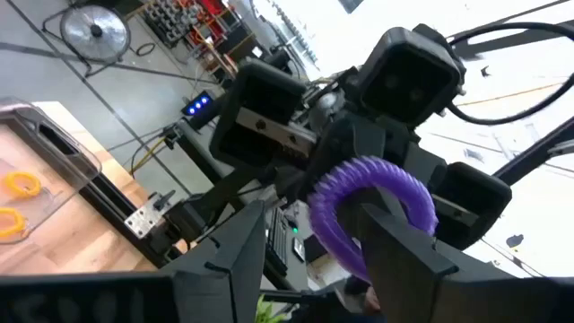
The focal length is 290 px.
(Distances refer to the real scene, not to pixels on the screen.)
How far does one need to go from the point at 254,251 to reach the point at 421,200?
0.205 ft

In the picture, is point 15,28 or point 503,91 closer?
point 15,28

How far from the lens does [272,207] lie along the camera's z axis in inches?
42.21

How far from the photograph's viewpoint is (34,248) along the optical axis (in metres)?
0.438

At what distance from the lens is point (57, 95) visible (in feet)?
6.734

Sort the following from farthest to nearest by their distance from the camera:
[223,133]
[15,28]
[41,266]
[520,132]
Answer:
[520,132] → [15,28] → [41,266] → [223,133]

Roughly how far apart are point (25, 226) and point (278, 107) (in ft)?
1.668

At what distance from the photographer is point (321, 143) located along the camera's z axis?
16.2 centimetres

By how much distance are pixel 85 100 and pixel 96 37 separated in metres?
0.674

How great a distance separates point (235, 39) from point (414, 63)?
179.19 inches

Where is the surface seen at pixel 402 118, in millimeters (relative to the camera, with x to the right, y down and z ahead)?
(75, -30, 192)

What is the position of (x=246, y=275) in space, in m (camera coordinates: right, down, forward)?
(-0.011, 0.028, 0.073)

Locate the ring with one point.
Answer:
(368, 179)

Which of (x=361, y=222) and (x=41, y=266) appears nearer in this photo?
(x=361, y=222)

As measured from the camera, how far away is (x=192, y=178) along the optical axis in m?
2.917

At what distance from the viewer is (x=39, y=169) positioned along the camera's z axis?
533 millimetres

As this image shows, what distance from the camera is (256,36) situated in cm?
420.3

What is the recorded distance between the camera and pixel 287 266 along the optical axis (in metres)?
0.995
